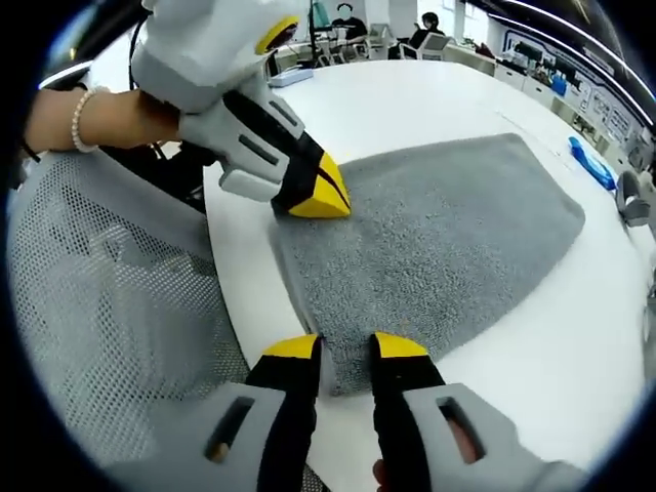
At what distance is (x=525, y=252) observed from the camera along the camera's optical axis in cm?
14.3

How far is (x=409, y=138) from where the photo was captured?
252mm

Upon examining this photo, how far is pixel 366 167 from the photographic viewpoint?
21.1 centimetres

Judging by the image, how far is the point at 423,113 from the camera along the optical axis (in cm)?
30.1

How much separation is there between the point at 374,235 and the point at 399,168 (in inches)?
3.43

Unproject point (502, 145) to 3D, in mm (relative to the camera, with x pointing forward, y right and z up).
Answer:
(226, 236, 137)

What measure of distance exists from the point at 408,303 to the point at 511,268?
99 millimetres

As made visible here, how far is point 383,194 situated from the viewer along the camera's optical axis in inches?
7.44

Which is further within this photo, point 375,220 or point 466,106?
point 466,106

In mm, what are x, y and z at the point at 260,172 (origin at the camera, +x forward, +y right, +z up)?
(106, -41, 35)

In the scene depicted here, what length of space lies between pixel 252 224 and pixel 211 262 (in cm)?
5.3

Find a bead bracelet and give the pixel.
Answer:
[75, 122]

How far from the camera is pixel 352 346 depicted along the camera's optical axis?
0.411 feet

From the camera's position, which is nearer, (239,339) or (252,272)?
(239,339)

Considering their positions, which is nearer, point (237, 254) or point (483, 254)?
point (483, 254)

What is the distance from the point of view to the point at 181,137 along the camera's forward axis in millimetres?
77

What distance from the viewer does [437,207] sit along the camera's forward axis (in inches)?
6.96

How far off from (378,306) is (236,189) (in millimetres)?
113
